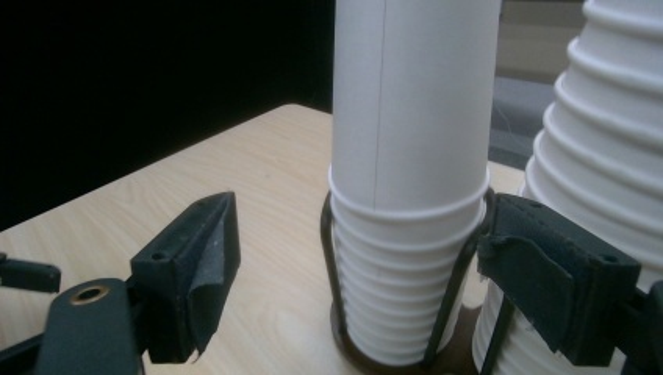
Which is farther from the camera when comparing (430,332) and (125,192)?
(125,192)

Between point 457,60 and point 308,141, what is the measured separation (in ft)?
1.40

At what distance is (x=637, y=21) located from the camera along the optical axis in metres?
0.10

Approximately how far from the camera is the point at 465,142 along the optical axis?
15.2 centimetres

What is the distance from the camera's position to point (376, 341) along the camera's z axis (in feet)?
0.77

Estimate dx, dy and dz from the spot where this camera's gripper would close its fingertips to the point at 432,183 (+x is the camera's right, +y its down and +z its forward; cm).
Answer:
(3.8, -0.8, 4.3)

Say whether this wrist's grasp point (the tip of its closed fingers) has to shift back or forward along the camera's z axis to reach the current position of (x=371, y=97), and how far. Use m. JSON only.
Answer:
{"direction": "forward", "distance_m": 0.033}

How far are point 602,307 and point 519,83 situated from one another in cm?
182.9

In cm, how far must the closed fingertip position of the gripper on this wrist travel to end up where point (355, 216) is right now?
6.7

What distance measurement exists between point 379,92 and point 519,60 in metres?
1.68

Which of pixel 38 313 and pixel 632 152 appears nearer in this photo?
pixel 632 152

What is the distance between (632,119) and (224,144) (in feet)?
1.79

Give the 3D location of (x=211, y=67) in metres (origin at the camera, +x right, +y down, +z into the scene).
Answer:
(-0.330, -0.332, 0.940)

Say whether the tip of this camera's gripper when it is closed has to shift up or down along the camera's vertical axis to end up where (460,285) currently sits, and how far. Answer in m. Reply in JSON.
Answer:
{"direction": "down", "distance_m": 0.047}

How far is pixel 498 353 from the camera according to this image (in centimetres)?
19.6

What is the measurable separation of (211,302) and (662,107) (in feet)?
0.45

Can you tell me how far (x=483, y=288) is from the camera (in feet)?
0.97

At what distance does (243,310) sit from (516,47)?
5.430 feet

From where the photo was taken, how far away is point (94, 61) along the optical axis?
697mm

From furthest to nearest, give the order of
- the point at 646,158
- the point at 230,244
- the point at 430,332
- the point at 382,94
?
the point at 430,332 > the point at 382,94 > the point at 646,158 > the point at 230,244

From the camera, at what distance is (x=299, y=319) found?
29.1 cm

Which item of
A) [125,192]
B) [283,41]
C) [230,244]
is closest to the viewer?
[230,244]

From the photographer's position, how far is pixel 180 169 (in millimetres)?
520

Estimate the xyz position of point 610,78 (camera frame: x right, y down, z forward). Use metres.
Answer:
(0.089, -0.035, 0.108)

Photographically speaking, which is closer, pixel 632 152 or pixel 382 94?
pixel 632 152

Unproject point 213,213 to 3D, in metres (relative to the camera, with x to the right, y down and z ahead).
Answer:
(-0.029, 0.006, 0.084)

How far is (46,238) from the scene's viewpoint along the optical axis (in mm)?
414
